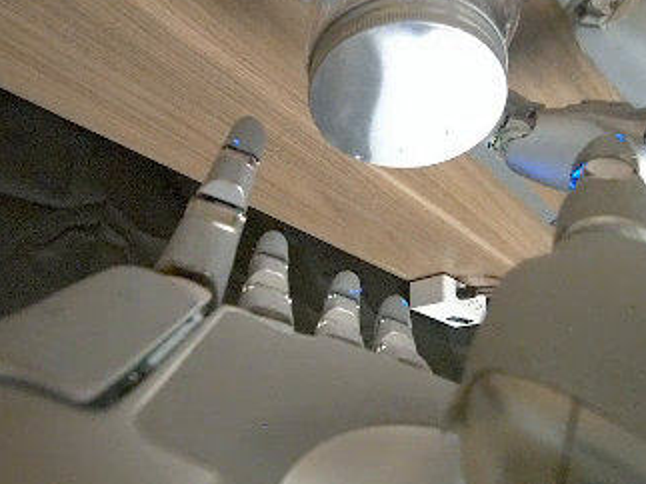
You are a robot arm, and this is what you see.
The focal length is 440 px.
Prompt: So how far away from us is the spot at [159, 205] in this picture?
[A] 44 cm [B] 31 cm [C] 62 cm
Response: [A]

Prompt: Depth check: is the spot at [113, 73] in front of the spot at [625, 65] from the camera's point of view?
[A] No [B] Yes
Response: [A]

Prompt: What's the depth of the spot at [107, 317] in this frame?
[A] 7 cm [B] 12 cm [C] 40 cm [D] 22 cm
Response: [A]

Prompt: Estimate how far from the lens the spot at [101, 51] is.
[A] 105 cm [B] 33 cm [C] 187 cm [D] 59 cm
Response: [B]

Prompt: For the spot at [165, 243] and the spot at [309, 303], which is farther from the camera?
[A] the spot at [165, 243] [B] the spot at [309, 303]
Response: [B]

